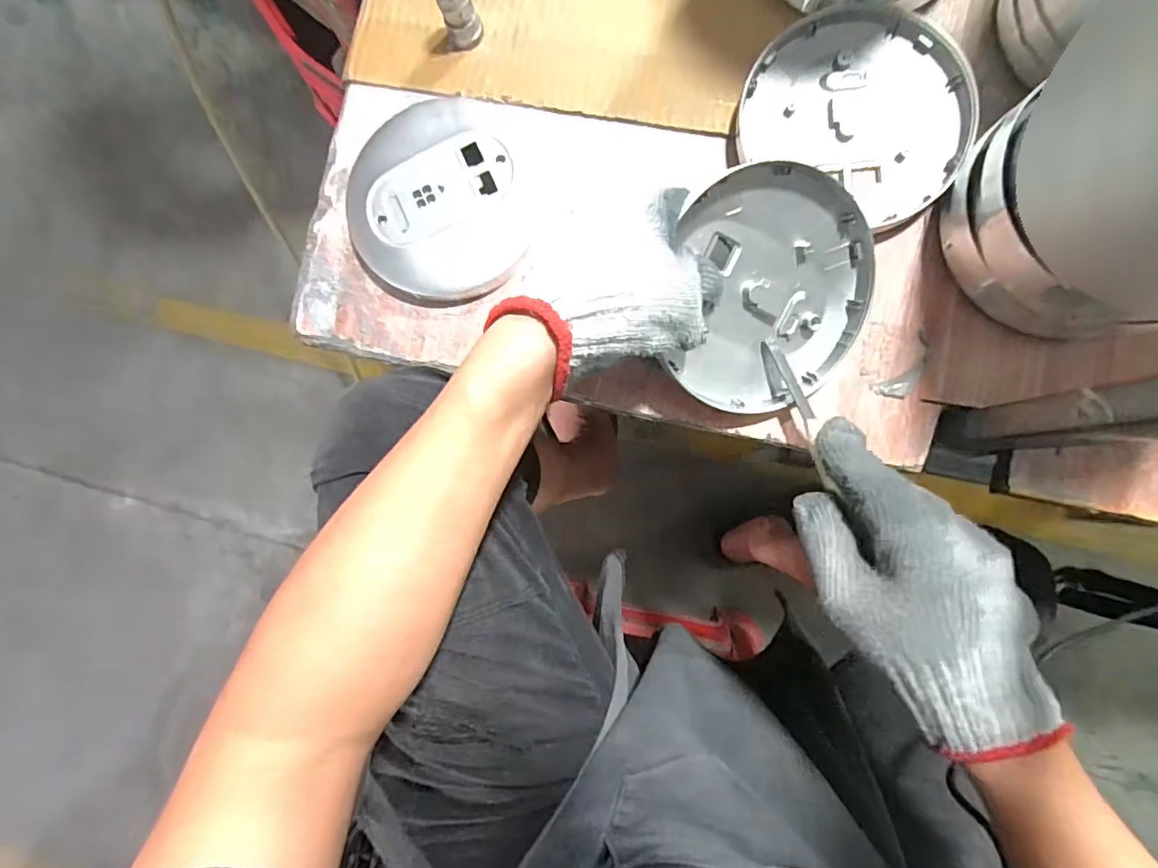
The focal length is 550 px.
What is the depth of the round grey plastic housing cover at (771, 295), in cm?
32.5
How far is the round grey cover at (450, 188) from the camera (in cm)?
37.1
